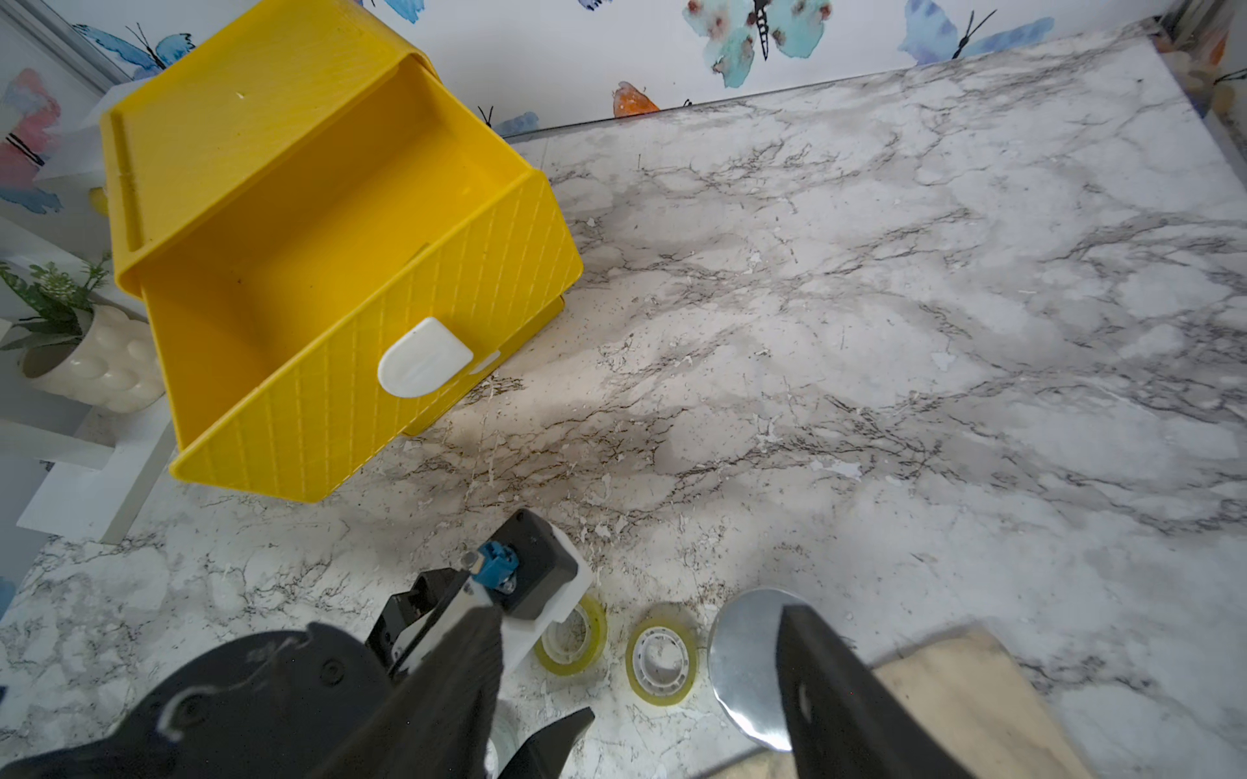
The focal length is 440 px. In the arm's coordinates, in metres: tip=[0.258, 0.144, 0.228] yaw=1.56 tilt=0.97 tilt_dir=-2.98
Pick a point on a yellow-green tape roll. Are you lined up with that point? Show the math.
Yellow-green tape roll: at (573, 639)
Spot straight below the gripper: (710, 636)
Error right in the picture ~ -0.094 m
Error up in the picture ~ -0.004 m
Picture right, in the arm's axes = (cos(yaw), sin(yaw)) = (cos(1.56), sin(1.56)) = (0.011, 1.000)
Picture up, in the arm's axes = (-sin(yaw), cos(yaw)) = (-1.000, 0.011)
Move = error right * picture right + error up * picture up = -0.094 * (0.011, 1.000) + (-0.004) * (-1.000, 0.011) = (0.003, -0.094) m
Goal = tip + move = (0.258, 0.144) + (0.003, -0.094) = (0.261, 0.050) m
Length of the move = sqrt(0.003**2 + (-0.094)**2) = 0.094 m
Lined up (within 0.02 m)? 0.094 >= 0.02, so no
